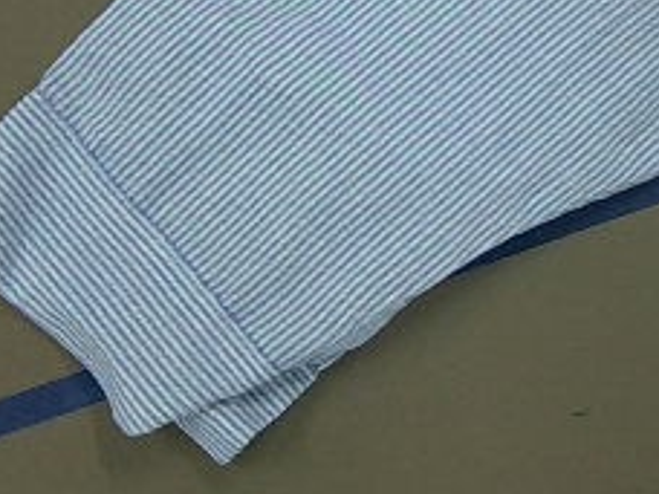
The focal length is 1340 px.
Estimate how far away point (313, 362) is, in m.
0.389
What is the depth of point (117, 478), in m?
0.378
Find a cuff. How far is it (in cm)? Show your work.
Position in the image: (30, 209)
Edge pixels: (45, 329), (159, 231)
Span in pixels = √((159 − 45)² + (329 − 231)²) = 150 px
Physical span ≈ 4.2 cm
Distance = focal length × physical span / span in pixels = 1340 × 4.2 / 150 = 37.5 cm
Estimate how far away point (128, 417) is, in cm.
36.8
